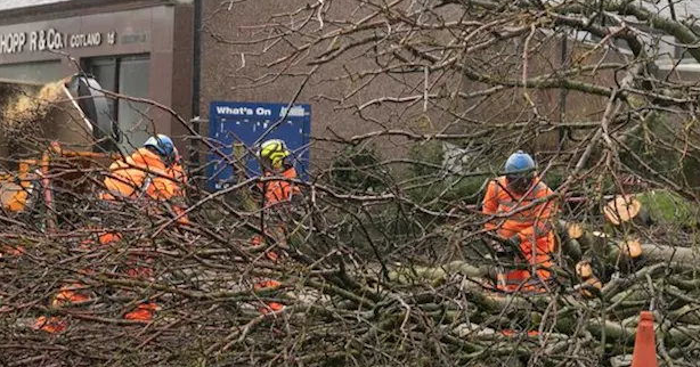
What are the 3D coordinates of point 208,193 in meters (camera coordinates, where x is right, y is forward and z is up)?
(-0.76, 9.00, -0.05)

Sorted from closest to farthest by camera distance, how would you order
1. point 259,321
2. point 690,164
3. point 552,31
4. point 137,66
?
point 259,321
point 552,31
point 690,164
point 137,66

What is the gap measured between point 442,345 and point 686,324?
1.42 meters

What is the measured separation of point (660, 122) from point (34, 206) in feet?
12.2

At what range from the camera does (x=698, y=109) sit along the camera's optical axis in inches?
352

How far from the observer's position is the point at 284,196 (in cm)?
913

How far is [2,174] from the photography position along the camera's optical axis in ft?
30.0

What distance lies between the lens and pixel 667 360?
8.00 m

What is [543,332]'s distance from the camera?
800 centimetres

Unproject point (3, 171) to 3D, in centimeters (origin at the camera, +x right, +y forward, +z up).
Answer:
(-195, 947, 7)

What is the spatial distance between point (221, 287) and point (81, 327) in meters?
0.73

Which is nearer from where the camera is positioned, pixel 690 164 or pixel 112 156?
pixel 112 156

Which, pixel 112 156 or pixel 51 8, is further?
pixel 51 8

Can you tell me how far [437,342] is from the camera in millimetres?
8321

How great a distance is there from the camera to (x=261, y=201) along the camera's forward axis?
893 centimetres

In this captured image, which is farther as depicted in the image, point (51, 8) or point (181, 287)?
point (51, 8)

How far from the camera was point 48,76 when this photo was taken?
2917 cm

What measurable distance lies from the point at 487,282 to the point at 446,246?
1.60 ft

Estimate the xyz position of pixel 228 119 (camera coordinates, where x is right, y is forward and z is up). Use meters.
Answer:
(-1.43, 19.73, 0.76)

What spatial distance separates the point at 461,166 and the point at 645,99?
1.98 m

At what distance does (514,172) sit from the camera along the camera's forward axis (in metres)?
9.54

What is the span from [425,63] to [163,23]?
54.6 feet

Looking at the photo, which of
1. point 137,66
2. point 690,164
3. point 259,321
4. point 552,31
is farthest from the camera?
point 137,66
